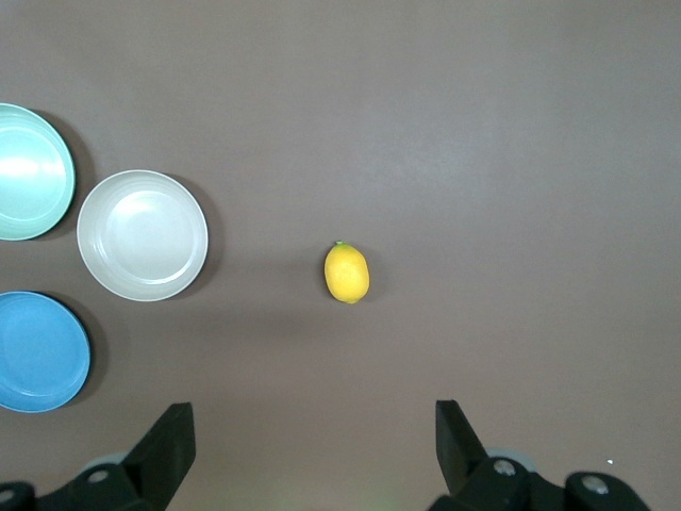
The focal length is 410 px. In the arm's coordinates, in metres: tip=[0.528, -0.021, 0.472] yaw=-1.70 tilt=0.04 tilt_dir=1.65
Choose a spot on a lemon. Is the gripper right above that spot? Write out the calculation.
Lemon: at (347, 272)
Going straight down, the gripper lands at: (343, 262)
Offset right in the image ~ 0.006 m
Offset up in the image ~ -0.012 m
Image right, in the arm's axes = (cos(yaw), sin(yaw)) = (cos(-1.70), sin(-1.70)) = (-0.129, -0.992)
Image up, in the arm's axes = (-sin(yaw), cos(yaw)) = (0.992, -0.129)
Move = offset right * image right + offset up * image up = 0.006 * (-0.129, -0.992) + (-0.012) * (0.992, -0.129) = (-0.013, -0.004) m
Target = tip + move = (0.528, -0.021) + (-0.013, -0.004) = (0.515, -0.025) m
Length of the move = sqrt((-0.013)**2 + (-0.004)**2) = 0.014 m
Lined up (within 0.02 m)? 0.014 < 0.02, so yes
